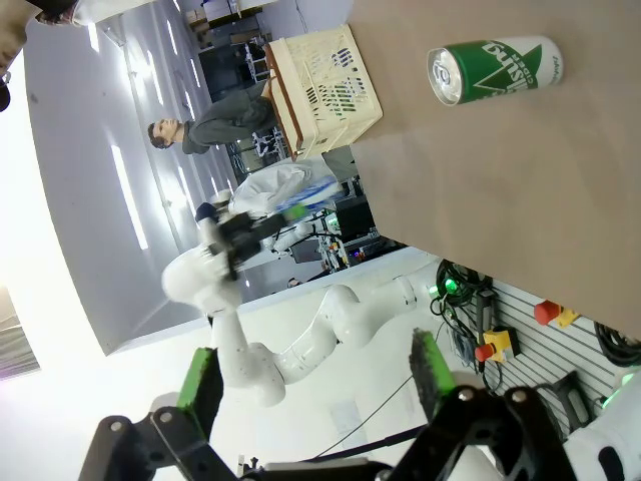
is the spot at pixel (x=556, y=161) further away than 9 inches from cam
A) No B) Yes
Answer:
B)
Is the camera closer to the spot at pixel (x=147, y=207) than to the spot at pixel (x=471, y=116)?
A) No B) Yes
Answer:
A)
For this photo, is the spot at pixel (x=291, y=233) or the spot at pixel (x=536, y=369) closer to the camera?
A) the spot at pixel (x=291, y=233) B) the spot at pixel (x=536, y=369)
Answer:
B)
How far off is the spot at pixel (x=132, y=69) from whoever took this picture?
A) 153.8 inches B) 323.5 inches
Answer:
A)
